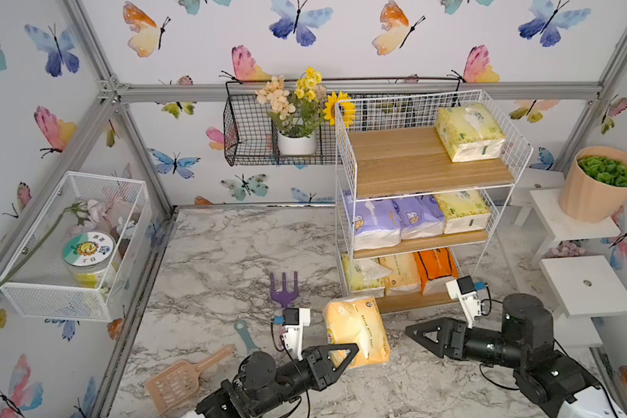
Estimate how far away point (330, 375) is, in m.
0.656
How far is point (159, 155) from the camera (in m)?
1.116
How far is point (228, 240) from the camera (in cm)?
115.6
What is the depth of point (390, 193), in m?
0.688
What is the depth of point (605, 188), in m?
0.786
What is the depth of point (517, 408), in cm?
85.3
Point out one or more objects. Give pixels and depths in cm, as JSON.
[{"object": "flower pot with yellow flowers", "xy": [294, 111], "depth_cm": 86.7}, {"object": "green tissue pack middle shelf", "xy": [469, 211], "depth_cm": 80.1}, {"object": "pink pot with green plant", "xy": [599, 179], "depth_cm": 79.3}, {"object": "purple garden fork toy", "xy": [284, 297], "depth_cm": 102.9}, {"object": "artificial pink flower stem", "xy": [89, 214], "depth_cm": 76.5}, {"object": "white lower step shelf", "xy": [584, 286], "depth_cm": 86.3}]
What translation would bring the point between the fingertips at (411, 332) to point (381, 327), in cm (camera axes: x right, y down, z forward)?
-5.6, -1.2, -0.7
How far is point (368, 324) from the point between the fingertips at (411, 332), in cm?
8.4
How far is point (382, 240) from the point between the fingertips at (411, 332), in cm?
18.7
